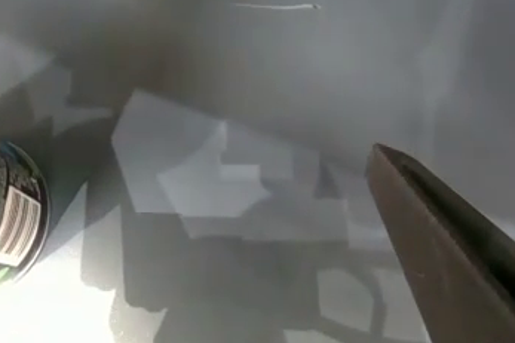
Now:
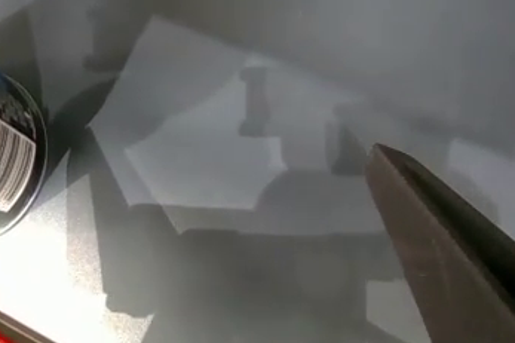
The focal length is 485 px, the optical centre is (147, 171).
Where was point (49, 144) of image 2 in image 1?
[52, 201]
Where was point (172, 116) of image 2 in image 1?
[157, 174]
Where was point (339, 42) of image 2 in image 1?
[293, 105]
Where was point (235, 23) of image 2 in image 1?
[205, 91]
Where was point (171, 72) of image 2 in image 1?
[154, 135]
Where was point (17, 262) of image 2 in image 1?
[26, 309]
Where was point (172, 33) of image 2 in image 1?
[153, 102]
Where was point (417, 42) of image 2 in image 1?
[357, 102]
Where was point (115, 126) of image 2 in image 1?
[107, 185]
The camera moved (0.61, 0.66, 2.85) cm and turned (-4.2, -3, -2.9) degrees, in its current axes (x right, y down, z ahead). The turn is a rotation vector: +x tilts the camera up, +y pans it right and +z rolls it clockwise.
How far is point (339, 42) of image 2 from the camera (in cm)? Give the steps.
Match in image 1: (293, 105)
Lens distortion: small
With the camera's turn undone = (293, 105) rotated by (4.2, 3, 2.9) degrees = (327, 75)
Shift in y = 75 - 42 = 33 px
Pixels from centre = 75 - 171 = -96 px
Depth = (focal length * move down - pixels from centre * move ahead) / shift = (485 * 0.66 - (-96) * 2.85) / 33 = (320.1 - (-273.6)) / 33 = 593.7 / 33 = 18.0 cm
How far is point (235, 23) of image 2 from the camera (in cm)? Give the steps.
Match in image 1: (205, 91)
Lens distortion: small
With the camera's turn undone = (205, 91) rotated by (4.2, 3, 2.9) degrees = (237, 57)
Shift in y = 57 - 23 = 34 px
Pixels from centre = 57 - 171 = -114 px
Depth = (focal length * move down - pixels from centre * move ahead) / shift = (485 * 0.66 - (-114) * 2.85) / 34 = (320.1 - (-324.9)) / 34 = 645 / 34 = 19.0 cm
